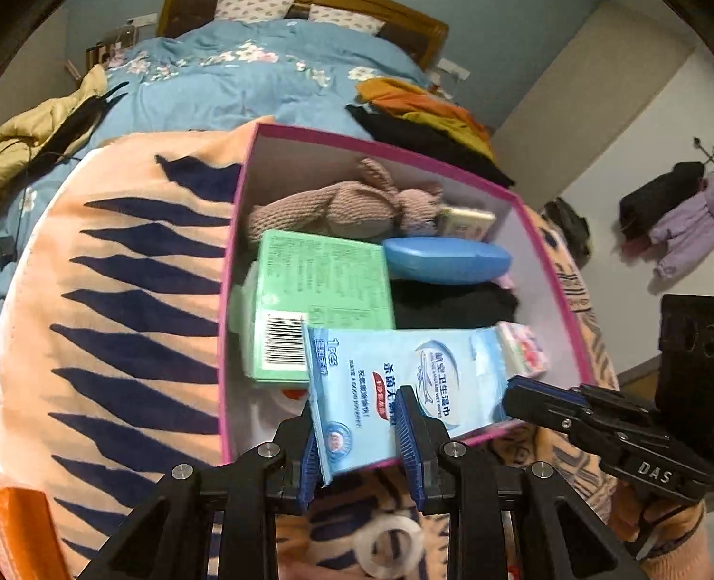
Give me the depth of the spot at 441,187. Roughly 0.27 metres from the viewpoint.
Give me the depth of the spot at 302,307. Roughly 0.17 metres from the viewpoint.
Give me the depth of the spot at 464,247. Roughly 0.23 metres from the viewpoint.
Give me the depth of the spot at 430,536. Roughly 0.18 metres from the viewpoint.
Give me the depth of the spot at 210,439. Roughly 0.17 metres from the viewpoint.
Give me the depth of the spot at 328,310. Roughly 0.18 metres from the viewpoint.
